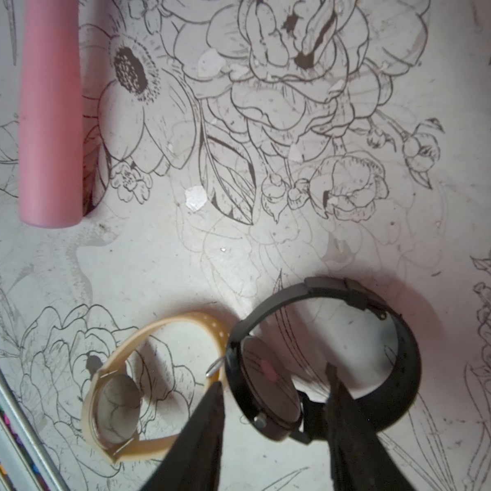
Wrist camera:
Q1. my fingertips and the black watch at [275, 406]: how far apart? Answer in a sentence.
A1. Measured at the fingertips, my distance to the black watch at [275, 406] is 11 millimetres.

